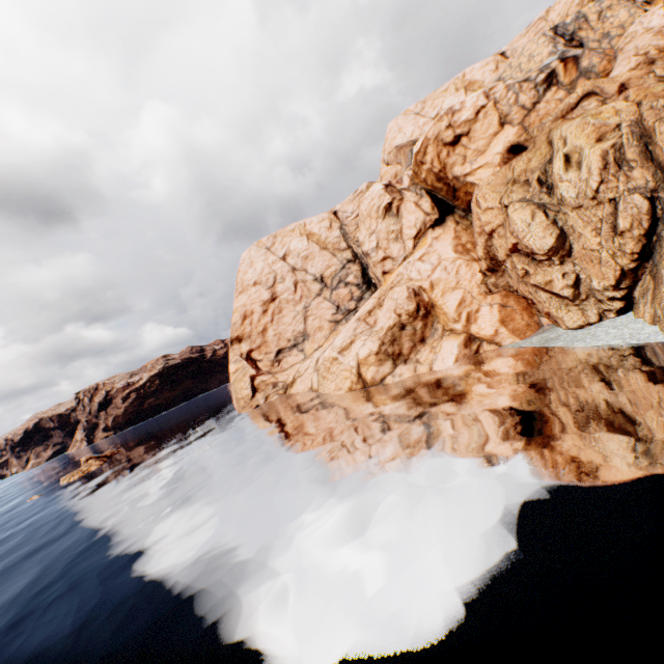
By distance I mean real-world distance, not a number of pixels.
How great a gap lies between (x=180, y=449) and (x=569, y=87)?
197 feet

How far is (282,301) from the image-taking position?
6141cm

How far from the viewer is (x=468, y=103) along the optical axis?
39375mm

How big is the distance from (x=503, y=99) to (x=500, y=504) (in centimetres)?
4320

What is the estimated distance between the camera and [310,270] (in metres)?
61.3

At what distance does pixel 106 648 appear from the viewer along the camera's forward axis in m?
13.2

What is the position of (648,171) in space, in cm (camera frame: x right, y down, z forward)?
(1914, -968, 2005)

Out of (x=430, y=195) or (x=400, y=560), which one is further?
(x=430, y=195)

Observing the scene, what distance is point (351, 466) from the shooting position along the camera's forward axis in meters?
19.5

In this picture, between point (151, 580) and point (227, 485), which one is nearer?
point (151, 580)

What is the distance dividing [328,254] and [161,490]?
4377 centimetres

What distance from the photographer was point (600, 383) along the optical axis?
17281 mm

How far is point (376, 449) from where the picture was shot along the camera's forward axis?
20281 mm

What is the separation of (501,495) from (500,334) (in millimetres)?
20270

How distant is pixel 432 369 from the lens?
3105 centimetres

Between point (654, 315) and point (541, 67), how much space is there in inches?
1276

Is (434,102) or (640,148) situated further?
(434,102)

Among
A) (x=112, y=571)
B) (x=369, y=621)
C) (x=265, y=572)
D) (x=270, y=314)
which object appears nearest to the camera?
(x=369, y=621)

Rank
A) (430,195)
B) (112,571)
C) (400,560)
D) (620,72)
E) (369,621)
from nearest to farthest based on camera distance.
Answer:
(369,621), (400,560), (112,571), (620,72), (430,195)

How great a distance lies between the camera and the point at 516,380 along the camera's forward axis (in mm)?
21719

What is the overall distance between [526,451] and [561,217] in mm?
17734

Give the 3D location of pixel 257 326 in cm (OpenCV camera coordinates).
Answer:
(-1348, -104, 6031)

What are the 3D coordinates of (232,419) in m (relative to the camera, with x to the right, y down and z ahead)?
(-13.91, 12.30, 46.59)
